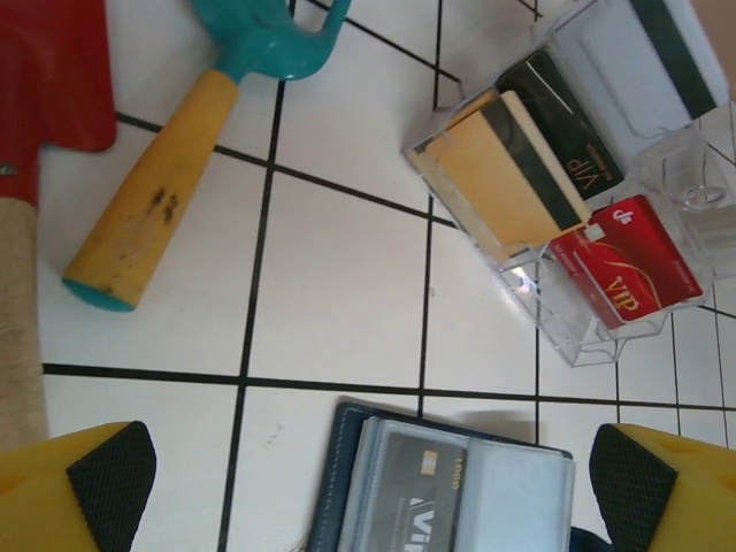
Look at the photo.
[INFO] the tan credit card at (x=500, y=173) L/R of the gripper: Right.
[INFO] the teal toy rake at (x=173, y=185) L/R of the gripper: Left.
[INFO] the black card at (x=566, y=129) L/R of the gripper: Right.
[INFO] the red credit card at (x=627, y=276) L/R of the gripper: Right.
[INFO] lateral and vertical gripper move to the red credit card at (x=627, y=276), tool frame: Right: 16 centimetres, down: 5 centimetres.
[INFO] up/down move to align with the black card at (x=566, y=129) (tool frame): Up: 4 centimetres.
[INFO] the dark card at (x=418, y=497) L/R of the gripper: Right.
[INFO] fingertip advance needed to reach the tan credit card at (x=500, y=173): 18 centimetres.
